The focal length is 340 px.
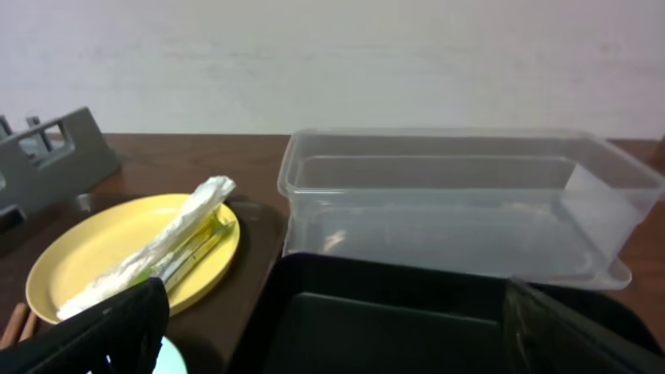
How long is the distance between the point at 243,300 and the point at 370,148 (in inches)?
8.05

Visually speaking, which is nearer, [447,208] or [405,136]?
[447,208]

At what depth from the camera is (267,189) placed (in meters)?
0.464

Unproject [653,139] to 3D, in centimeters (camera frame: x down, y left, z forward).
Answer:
(-8.1, -57.4, 59.2)

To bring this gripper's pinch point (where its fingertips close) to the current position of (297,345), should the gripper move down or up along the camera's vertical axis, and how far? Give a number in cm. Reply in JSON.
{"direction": "down", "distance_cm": 8.9}

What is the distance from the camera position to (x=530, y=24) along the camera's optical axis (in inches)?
20.10

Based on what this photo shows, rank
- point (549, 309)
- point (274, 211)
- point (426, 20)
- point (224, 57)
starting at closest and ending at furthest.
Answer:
point (549, 309) → point (274, 211) → point (426, 20) → point (224, 57)

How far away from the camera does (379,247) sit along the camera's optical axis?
1.009 feet

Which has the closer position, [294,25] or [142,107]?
[294,25]

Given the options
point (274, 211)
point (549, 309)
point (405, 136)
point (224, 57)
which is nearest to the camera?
point (549, 309)

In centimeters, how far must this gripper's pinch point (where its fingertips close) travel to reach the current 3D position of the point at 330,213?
18.4

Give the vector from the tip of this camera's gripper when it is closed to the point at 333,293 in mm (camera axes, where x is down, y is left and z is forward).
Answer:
(61, -3, 206)

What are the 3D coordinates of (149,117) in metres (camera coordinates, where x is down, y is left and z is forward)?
(-0.126, 0.335, 0.622)

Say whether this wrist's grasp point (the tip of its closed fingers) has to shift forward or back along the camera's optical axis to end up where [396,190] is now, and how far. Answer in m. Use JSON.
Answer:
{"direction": "forward", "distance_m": 0.166}

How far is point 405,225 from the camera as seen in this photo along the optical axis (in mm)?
286

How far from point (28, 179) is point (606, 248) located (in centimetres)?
61.5

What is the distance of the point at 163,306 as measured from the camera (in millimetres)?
94

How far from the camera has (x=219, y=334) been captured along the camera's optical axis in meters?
0.271

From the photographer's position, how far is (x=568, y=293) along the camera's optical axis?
10.12 inches

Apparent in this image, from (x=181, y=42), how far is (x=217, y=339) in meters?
0.483

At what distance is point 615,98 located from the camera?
22.02 inches

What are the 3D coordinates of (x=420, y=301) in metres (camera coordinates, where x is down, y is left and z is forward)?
(0.098, -0.077, 0.285)

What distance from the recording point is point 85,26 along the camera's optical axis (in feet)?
1.787

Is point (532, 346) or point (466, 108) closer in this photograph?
point (532, 346)

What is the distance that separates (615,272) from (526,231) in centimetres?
10.1

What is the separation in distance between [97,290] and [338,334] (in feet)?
0.680

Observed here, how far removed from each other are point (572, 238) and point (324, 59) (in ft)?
1.386
